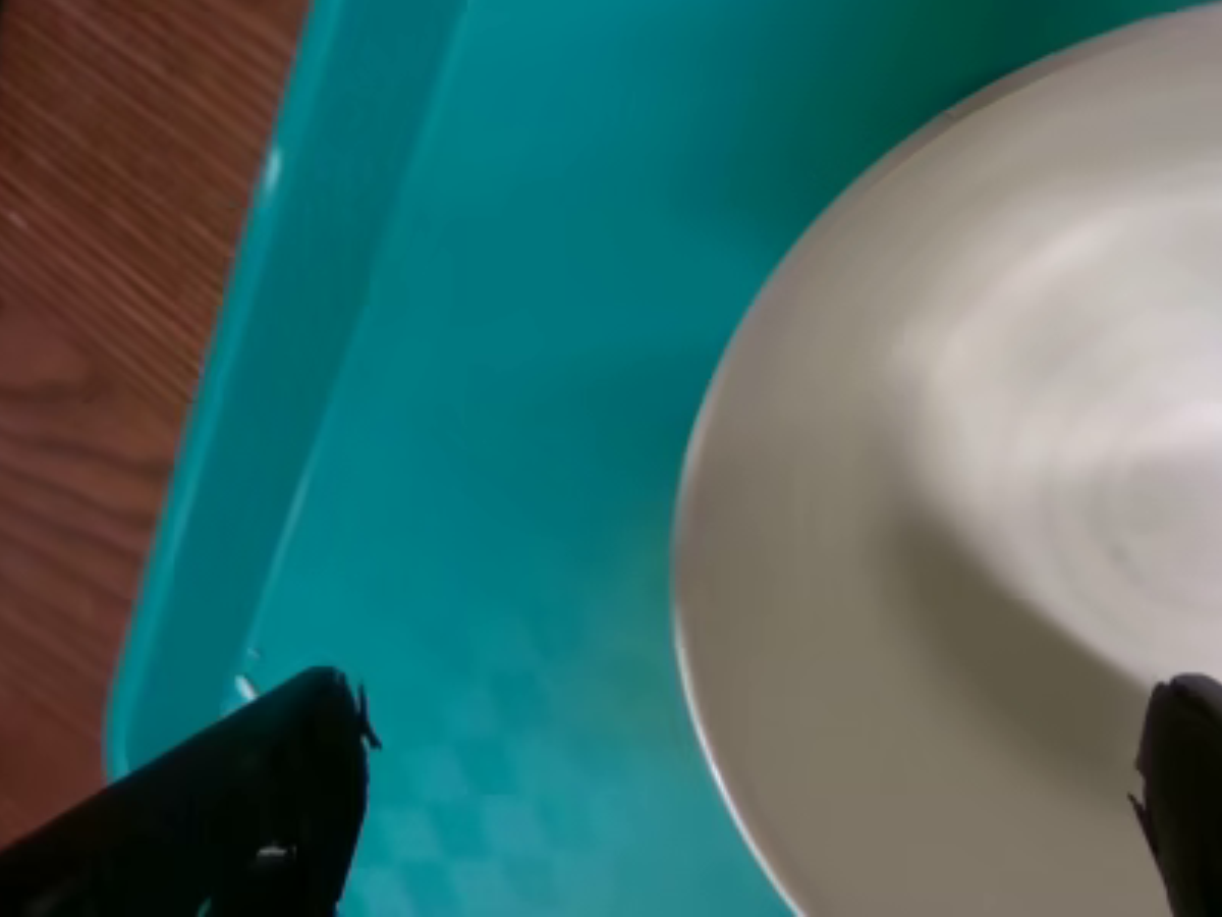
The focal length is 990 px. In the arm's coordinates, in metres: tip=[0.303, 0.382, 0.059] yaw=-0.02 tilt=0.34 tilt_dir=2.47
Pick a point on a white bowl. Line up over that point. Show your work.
White bowl: pixel (1220, 432)
Spot straight below the gripper: (865, 500)
Offset right in the image ≈ 0.050 m
Offset up in the image ≈ 0.016 m
Image right, in the arm's axes = (cos(yaw), sin(yaw)) = (cos(-0.02), sin(-0.02)) = (1.000, -0.020)
Image up, in the arm's axes = (-sin(yaw), cos(yaw)) = (0.020, 1.000)
Move = offset right × image right + offset up × image up = 0.050 × (1.000, -0.020) + 0.016 × (0.020, 1.000) = (0.050, 0.015) m
Goal = tip + move = (0.303, 0.382) + (0.050, 0.015) = (0.353, 0.397) m
Distance to move = √(0.050² + 0.015²) = 0.052 m
Lined up already (within 0.02 m)? 0.052 ≥ 0.02, so no
